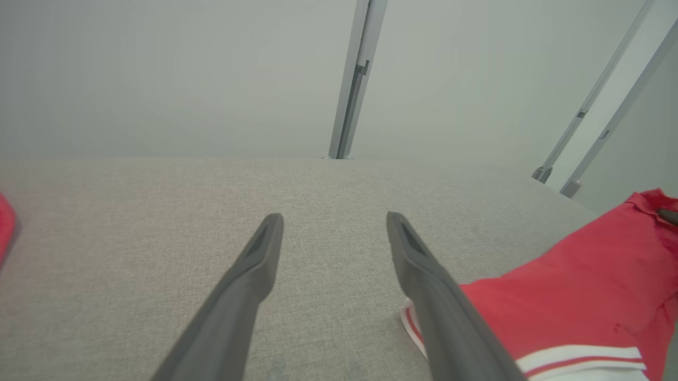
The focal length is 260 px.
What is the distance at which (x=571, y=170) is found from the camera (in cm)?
103.4

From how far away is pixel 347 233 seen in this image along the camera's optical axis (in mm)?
262

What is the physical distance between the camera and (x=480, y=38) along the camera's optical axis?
2.258ft

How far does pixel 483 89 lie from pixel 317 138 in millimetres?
541

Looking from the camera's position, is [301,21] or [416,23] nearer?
[301,21]

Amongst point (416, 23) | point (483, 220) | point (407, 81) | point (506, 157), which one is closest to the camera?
point (483, 220)

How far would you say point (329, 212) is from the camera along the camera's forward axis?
0.287 metres

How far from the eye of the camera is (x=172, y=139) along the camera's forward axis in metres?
0.576

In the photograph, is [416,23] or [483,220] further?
[416,23]

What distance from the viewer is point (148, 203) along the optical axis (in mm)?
250

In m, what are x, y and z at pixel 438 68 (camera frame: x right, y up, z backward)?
(0.272, 0.369, -0.703)

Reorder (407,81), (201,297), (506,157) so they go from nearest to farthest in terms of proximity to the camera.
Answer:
(201,297) < (407,81) < (506,157)

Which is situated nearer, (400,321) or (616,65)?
(400,321)

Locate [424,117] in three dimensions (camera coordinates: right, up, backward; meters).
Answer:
(0.258, 0.259, -0.780)

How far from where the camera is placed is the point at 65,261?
181mm

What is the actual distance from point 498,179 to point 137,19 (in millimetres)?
728

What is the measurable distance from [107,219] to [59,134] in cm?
46.8

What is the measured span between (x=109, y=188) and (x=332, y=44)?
0.520m

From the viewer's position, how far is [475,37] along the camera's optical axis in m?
0.682

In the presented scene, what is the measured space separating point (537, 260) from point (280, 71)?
1.901ft

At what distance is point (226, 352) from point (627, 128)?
1331mm

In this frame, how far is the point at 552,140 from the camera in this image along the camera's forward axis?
103.3 cm

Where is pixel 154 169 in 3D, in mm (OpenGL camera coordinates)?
(-224, 42, -313)
